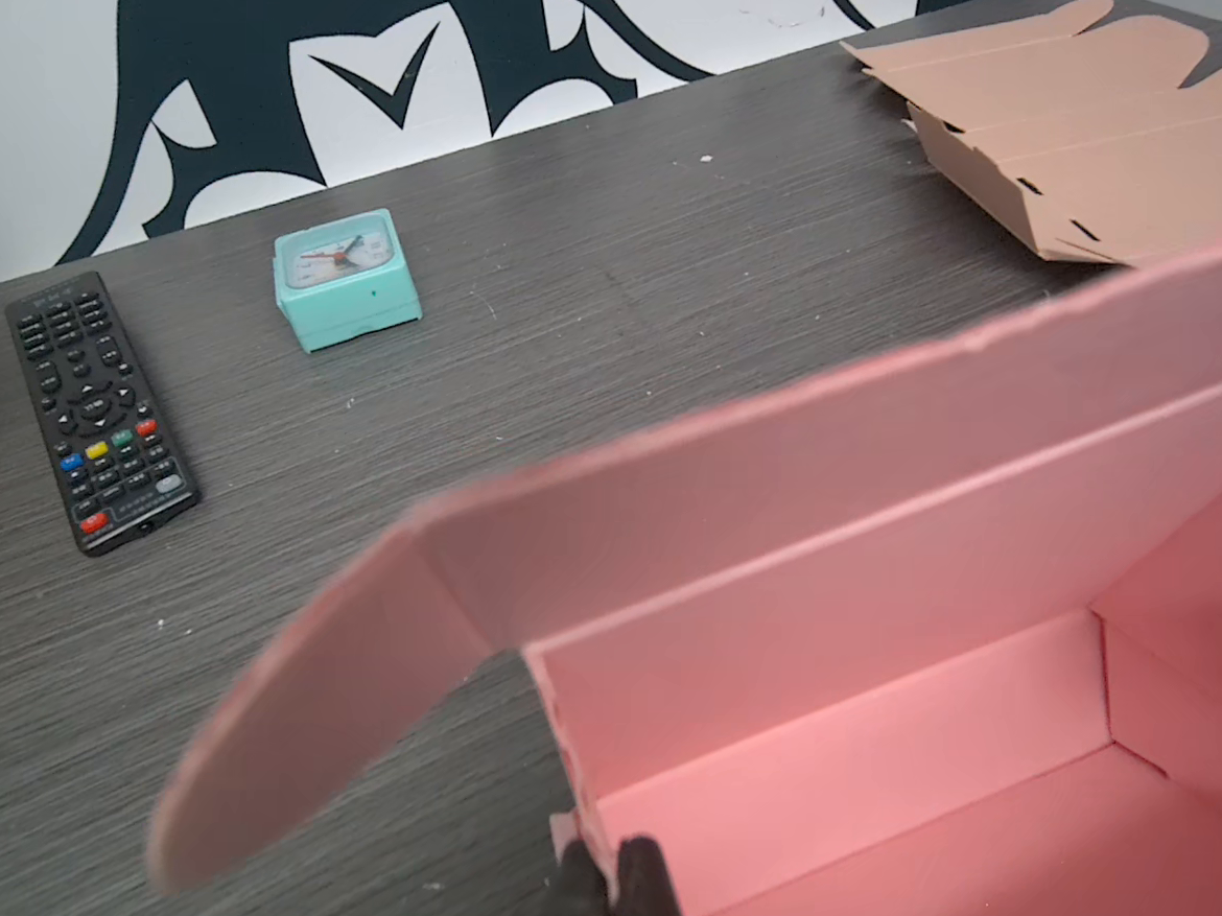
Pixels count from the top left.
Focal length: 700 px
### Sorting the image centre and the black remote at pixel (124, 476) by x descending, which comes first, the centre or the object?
the centre

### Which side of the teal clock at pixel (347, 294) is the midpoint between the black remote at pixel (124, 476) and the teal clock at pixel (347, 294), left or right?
left

